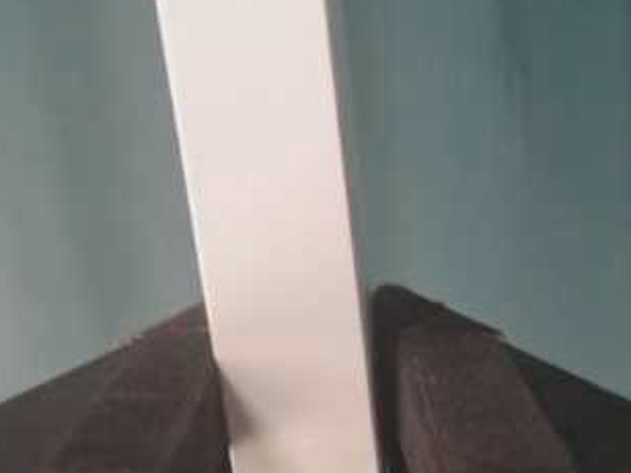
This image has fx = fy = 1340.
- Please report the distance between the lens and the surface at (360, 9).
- 35.8 centimetres
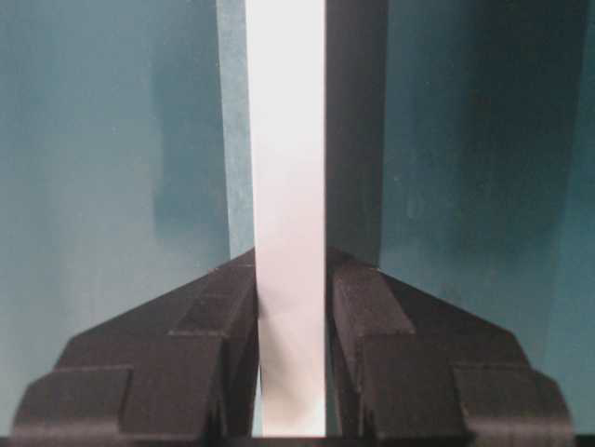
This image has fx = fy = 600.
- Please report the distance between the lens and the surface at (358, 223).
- 16.6 centimetres
